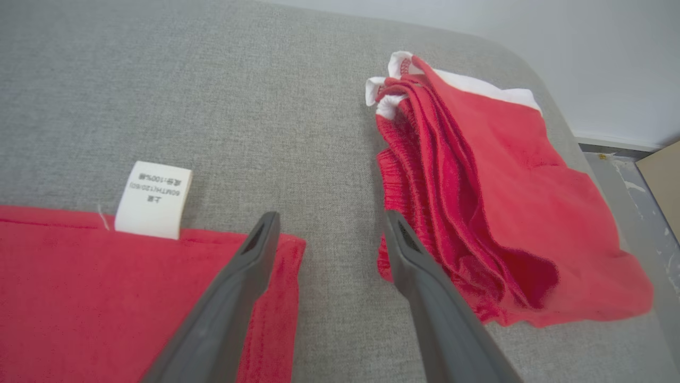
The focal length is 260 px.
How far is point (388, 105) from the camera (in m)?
0.14
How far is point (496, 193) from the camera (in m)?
0.11
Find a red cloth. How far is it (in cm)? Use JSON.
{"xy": [506, 213], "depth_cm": 10.6}
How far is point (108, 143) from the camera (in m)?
0.14
